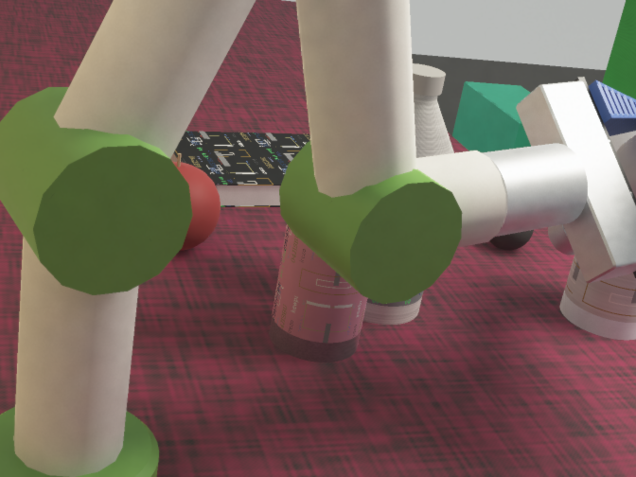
> Judge whether the point at (223, 444) lies more than 74 centimetres away from the camera. (yes/no)
No
> i need the depth for the point at (113, 259)
41.8 centimetres
> What is the direct line distance between the point at (465, 243) and the point at (310, 451)?
14.8 centimetres
